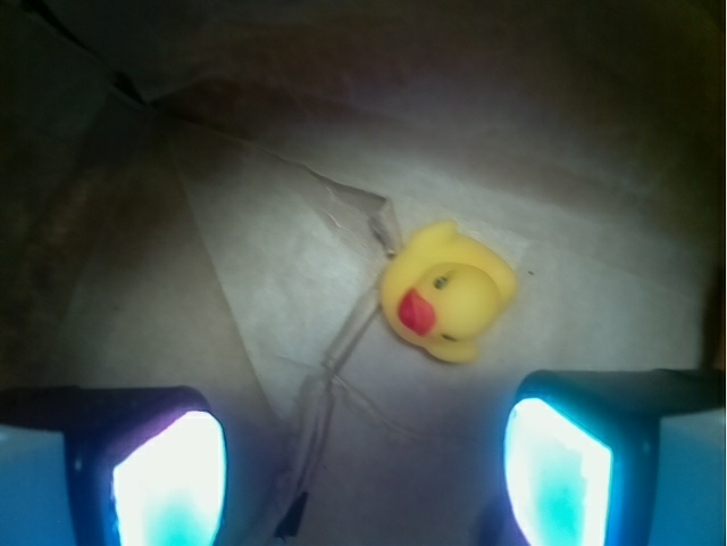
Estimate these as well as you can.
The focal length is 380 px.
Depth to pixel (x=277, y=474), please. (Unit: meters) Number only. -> 0.103
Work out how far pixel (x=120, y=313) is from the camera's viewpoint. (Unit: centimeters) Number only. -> 11.4
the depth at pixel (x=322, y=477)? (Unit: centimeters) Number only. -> 10.2
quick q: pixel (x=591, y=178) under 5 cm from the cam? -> no
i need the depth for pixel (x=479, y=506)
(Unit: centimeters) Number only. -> 9.8
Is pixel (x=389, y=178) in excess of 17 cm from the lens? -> no
